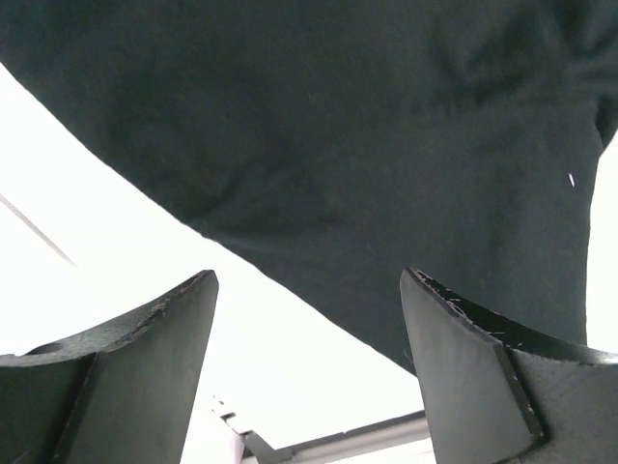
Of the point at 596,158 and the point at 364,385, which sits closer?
the point at 596,158

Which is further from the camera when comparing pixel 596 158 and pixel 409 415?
pixel 409 415

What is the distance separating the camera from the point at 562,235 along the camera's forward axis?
0.205m

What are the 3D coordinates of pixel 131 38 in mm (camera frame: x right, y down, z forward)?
(-87, -94, 183)

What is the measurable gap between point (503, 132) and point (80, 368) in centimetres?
19.2

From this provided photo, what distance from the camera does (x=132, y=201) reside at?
0.229 m

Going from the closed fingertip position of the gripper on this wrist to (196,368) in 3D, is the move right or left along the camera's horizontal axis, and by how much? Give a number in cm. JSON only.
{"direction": "left", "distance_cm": 3.6}

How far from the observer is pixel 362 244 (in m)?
0.220

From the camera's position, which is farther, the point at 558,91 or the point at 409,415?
the point at 409,415

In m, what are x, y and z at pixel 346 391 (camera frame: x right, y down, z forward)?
(0.027, 0.123, 0.292)

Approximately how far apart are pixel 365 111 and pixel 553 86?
8.5 cm

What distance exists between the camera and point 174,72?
18.8 cm

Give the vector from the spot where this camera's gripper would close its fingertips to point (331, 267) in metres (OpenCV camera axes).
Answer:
(0.014, 0.004, 0.082)

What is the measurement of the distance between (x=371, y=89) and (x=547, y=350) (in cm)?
14.4

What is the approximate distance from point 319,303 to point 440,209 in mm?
98

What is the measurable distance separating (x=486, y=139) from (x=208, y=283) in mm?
147

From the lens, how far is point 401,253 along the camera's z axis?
0.726 ft

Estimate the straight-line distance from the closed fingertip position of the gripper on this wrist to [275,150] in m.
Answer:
0.080

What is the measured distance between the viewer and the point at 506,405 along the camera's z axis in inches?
2.79

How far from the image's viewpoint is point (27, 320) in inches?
10.79

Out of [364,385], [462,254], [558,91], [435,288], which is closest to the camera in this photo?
[435,288]

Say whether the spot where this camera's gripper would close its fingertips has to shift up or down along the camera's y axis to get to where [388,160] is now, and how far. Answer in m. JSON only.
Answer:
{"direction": "up", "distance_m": 0.055}

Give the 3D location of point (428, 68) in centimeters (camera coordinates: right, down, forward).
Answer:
(5.4, -7.6, 17.5)

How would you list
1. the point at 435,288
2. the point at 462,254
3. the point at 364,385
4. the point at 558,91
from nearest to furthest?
1. the point at 435,288
2. the point at 558,91
3. the point at 462,254
4. the point at 364,385

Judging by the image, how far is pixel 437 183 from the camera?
0.199 meters

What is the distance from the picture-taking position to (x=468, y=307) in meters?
0.102
